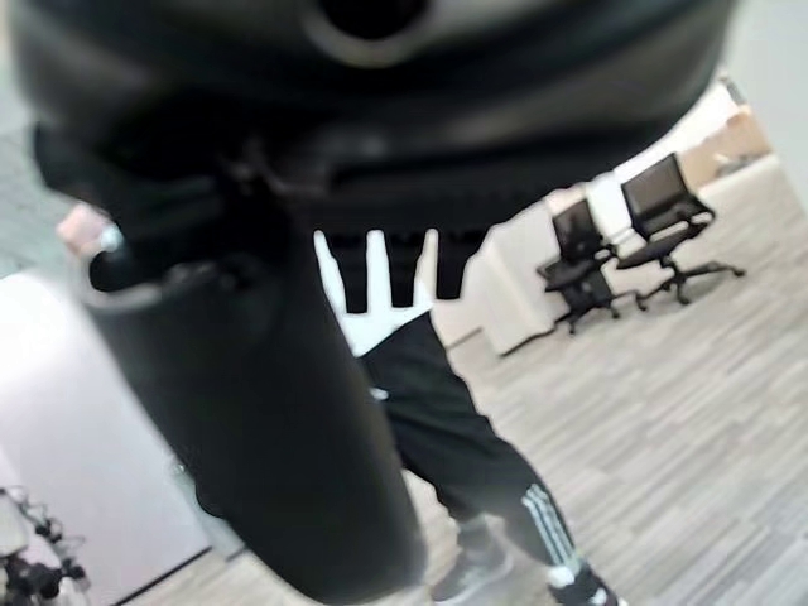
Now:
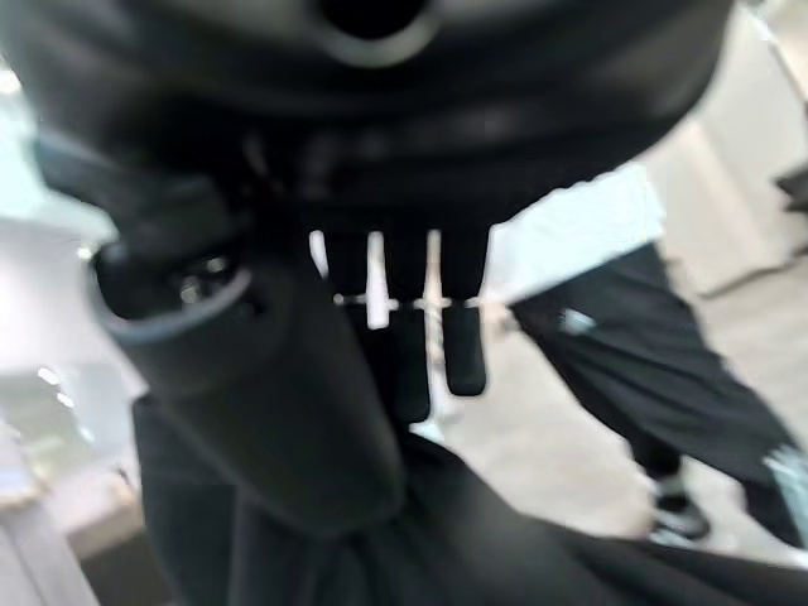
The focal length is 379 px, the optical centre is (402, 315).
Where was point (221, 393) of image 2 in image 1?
on the gripper
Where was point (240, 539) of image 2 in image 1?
out of view
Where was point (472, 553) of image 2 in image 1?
out of view
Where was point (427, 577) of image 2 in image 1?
out of view
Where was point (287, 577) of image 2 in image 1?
out of view
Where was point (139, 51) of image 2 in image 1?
on the gripper
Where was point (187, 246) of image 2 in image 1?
on the gripper
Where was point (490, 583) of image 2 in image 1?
out of view
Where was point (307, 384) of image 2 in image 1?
on the gripper
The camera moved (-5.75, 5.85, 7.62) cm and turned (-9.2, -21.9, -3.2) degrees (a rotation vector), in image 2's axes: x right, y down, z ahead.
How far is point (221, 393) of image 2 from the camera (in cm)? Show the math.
Same point in image 1: it moves with the camera, so can't triangulate
Estimated depth ~ 6.5 cm
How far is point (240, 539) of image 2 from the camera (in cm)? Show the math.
Same point in image 1: out of view, so can't triangulate
Estimated depth ~ 10.3 cm
